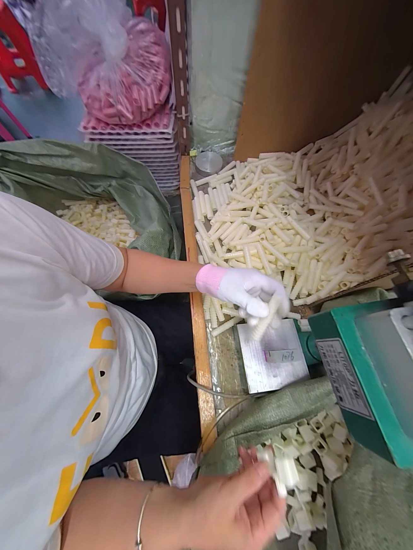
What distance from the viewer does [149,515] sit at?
223 mm

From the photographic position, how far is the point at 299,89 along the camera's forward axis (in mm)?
517

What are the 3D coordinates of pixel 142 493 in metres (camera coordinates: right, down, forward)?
(-0.087, 0.296, 0.244)

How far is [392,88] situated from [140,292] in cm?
83.0

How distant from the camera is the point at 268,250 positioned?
0.438 meters

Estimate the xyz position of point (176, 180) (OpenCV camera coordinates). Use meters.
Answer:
(-0.130, -0.411, 0.786)

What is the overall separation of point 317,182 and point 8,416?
763mm

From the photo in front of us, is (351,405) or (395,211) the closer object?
(351,405)

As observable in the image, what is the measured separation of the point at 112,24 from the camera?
49.0cm

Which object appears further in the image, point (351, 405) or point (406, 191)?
point (406, 191)

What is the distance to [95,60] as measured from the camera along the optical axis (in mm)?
550

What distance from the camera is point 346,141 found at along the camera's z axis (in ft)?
1.774

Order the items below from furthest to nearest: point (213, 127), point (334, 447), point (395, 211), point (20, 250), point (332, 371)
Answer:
point (213, 127)
point (395, 211)
point (334, 447)
point (20, 250)
point (332, 371)

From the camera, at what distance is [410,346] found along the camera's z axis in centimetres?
10.2

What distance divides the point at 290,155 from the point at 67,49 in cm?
72.6

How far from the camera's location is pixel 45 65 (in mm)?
555

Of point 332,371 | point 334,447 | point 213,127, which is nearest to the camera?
point 332,371

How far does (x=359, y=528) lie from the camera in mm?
198

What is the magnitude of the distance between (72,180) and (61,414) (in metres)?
0.736

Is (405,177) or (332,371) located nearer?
(332,371)

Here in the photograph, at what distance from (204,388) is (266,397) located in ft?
0.371

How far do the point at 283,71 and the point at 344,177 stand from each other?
324 millimetres

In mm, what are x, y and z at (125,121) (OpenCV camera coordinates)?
(-256, -489, 573)
